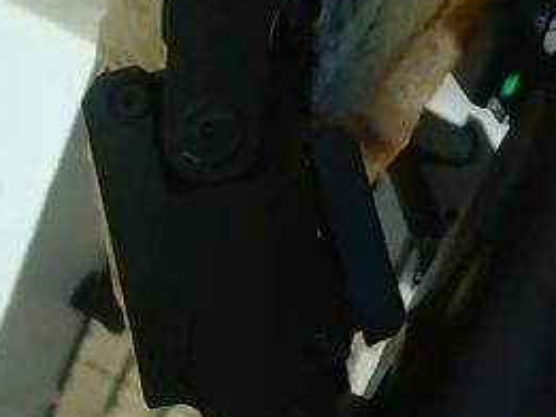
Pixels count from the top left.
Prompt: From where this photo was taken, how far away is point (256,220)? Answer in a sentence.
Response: It's about 8.0 cm away.

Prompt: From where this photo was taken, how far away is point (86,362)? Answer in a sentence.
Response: It's about 335.0 cm away.

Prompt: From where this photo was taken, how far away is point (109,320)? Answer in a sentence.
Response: It's about 307.2 cm away.

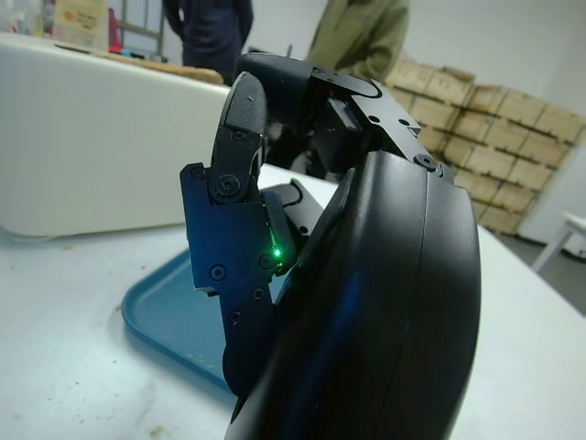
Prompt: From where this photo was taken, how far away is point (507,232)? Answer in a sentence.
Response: It's about 298.1 cm away.

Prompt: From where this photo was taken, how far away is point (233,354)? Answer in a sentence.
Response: It's about 7.3 cm away.

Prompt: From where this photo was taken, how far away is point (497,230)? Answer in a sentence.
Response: It's about 298.8 cm away.

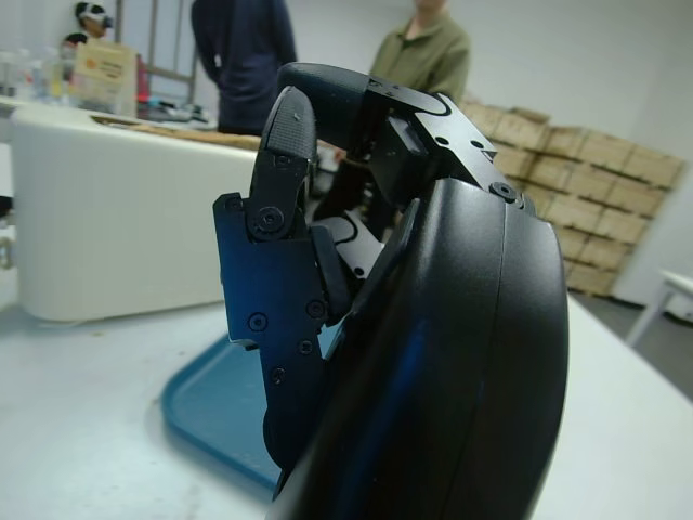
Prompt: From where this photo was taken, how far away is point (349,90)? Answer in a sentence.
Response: It's about 10.5 cm away.

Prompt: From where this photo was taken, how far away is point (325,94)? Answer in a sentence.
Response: It's about 10.6 cm away.

